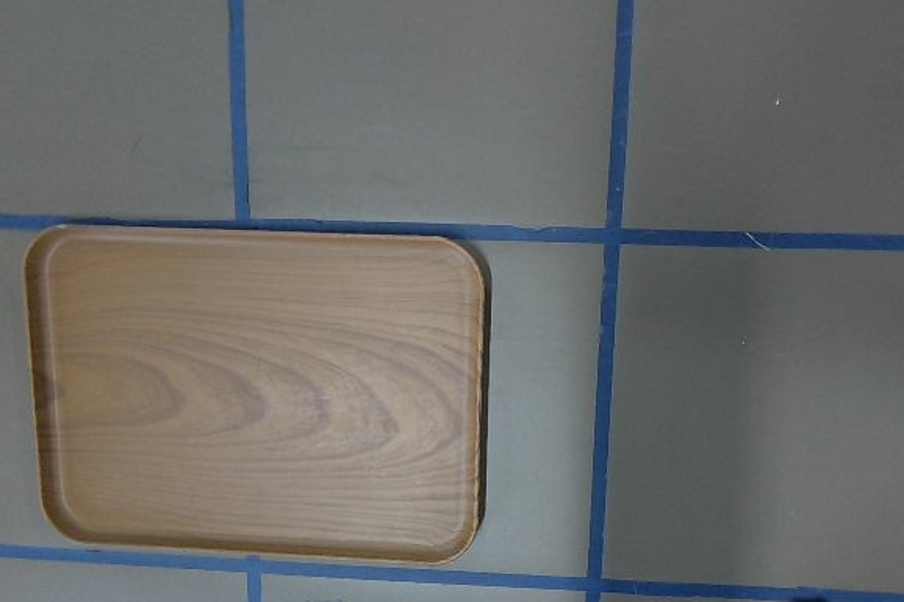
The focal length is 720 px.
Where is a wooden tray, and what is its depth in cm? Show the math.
Location: (255, 391)
Edges: (34, 387), (481, 401)
Span in pixels = √((481 − 34)² + (401 − 387)²) = 447 px
Real span ≈ 31.1 cm
Depth = focal length × real span / span in pixels = 720 × 31.1 / 447 = 50.1 cm
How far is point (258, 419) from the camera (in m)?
0.49
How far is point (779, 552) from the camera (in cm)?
49.0
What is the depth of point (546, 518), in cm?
49.5
